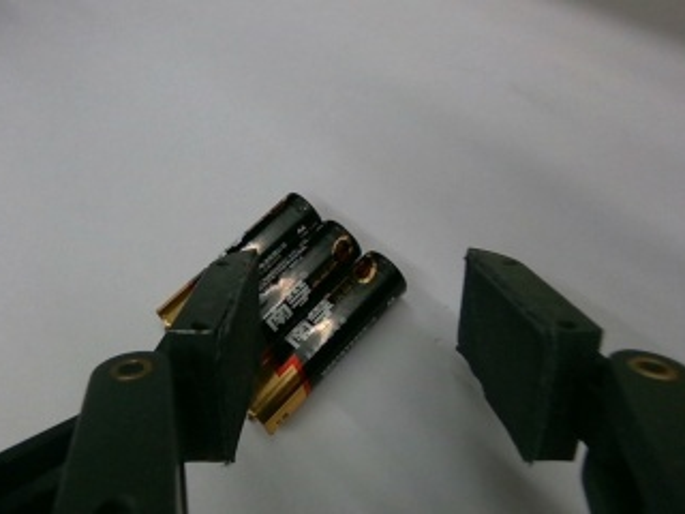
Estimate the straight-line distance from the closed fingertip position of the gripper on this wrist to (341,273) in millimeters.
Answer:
10

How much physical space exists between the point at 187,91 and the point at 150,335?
9.5 cm

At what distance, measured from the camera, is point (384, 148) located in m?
0.149

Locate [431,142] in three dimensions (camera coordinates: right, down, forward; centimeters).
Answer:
(2.8, -3.6, 14.9)

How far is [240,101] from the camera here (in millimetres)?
165

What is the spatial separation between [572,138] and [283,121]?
92 millimetres

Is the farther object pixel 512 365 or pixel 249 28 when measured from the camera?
pixel 249 28

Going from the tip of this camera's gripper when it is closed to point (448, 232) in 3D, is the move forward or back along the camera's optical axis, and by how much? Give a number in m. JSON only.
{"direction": "forward", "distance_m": 0.020}

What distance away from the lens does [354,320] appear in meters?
0.115

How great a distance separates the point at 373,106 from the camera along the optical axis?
159 mm

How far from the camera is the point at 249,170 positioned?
149mm

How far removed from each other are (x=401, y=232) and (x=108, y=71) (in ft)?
0.446

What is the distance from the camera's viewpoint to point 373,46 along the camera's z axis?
174mm

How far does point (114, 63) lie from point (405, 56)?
0.377 feet

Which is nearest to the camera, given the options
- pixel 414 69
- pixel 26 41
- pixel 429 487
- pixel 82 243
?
pixel 429 487

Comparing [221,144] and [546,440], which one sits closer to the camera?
[546,440]

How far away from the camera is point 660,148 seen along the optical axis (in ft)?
0.463

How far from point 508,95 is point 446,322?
0.084 metres

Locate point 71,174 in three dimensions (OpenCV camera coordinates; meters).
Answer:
(-0.093, -0.028, 0.154)

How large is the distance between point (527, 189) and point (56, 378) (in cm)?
14.1

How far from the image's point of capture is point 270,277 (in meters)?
0.114

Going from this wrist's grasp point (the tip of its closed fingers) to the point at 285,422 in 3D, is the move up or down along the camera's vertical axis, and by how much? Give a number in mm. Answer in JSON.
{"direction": "down", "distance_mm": 34}

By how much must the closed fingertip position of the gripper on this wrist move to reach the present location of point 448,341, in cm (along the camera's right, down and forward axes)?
(2.3, 1.5, 0.5)

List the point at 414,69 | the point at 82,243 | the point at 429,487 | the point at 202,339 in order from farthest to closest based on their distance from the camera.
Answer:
the point at 414,69, the point at 82,243, the point at 429,487, the point at 202,339

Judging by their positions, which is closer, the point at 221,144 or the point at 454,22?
the point at 221,144

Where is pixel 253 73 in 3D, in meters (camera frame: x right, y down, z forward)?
(-0.033, -0.068, 0.171)

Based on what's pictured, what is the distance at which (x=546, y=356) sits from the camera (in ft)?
0.231
